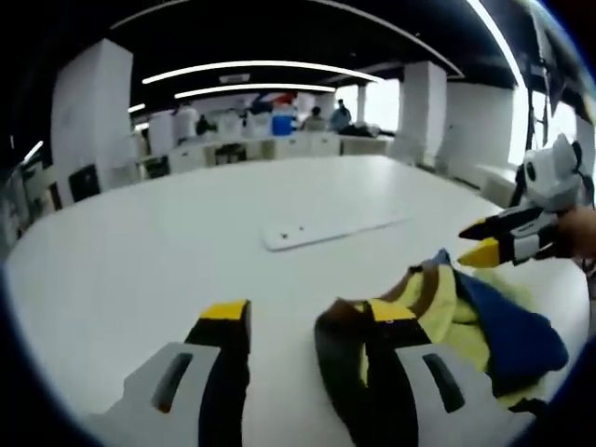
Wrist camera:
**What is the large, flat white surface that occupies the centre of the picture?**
A white tabletop

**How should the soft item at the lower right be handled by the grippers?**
Pinch an edge of the fabric firmly and lift it slowly so that it does not bunch up or slip.

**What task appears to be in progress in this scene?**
Manipulating or folding a cloth item

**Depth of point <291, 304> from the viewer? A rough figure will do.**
191 mm

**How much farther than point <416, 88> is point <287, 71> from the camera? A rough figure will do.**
1586 mm

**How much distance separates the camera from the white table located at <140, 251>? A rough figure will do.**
244 mm

